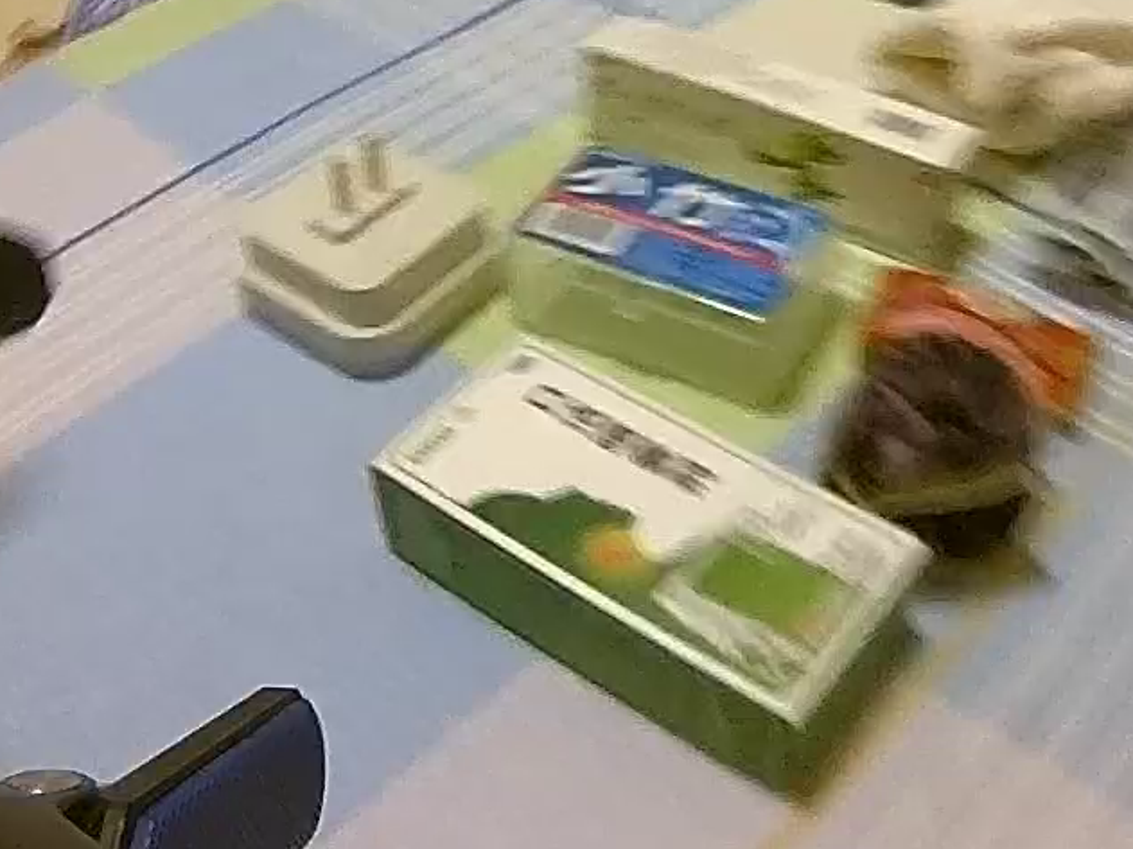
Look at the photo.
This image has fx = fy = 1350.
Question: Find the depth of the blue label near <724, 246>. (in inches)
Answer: 14.8 in

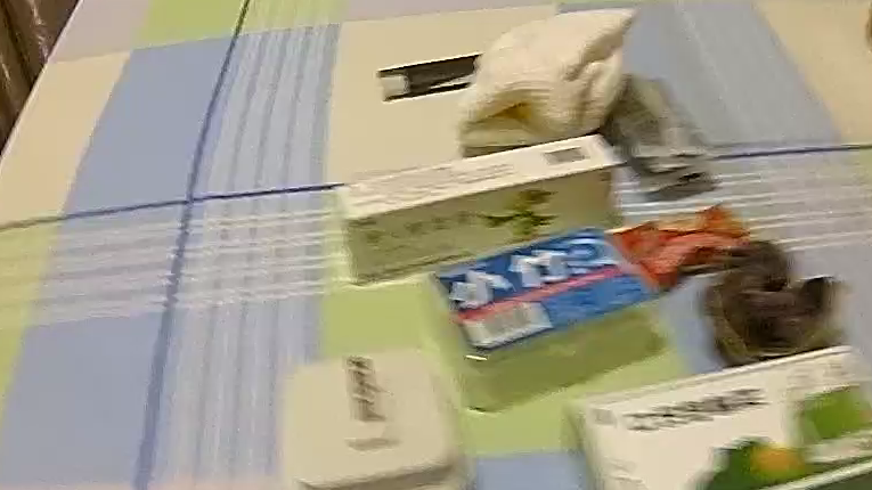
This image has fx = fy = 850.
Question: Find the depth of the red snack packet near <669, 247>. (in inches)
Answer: 14.9 in

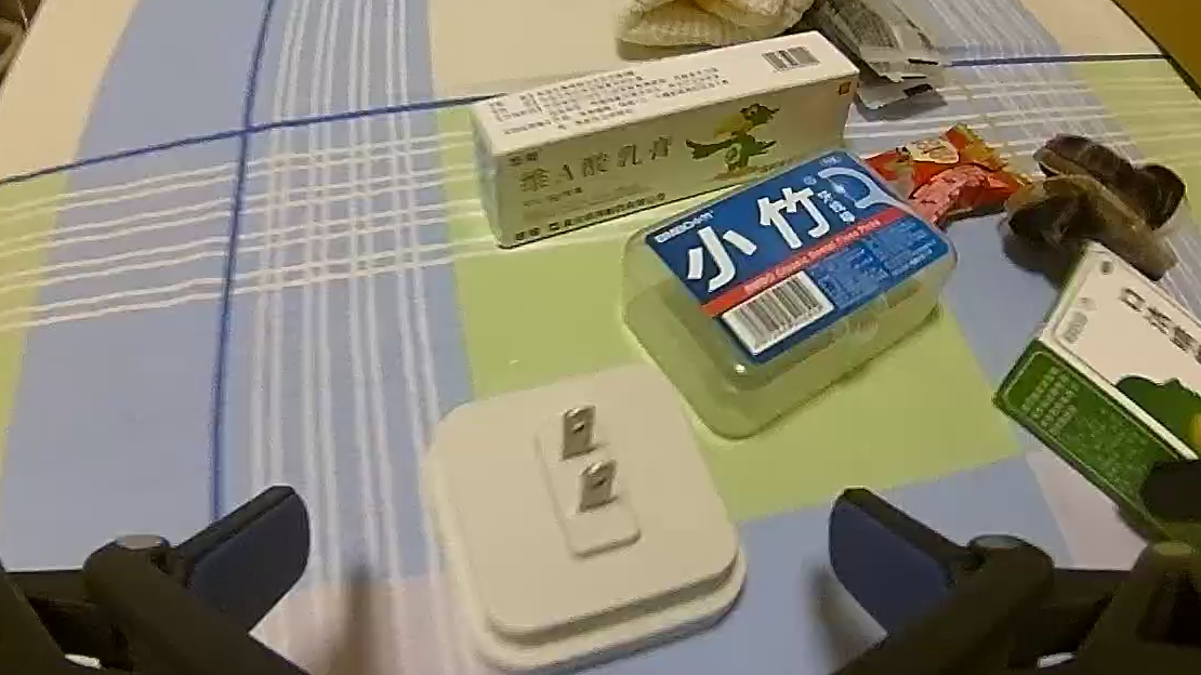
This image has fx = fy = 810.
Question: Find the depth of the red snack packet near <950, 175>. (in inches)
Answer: 9.9 in

